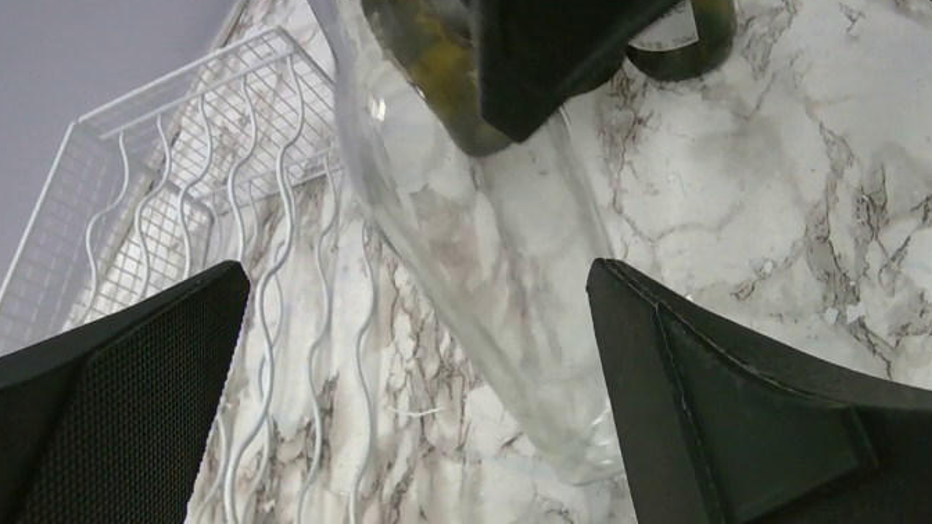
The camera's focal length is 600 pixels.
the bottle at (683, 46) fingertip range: 30.5 centimetres.
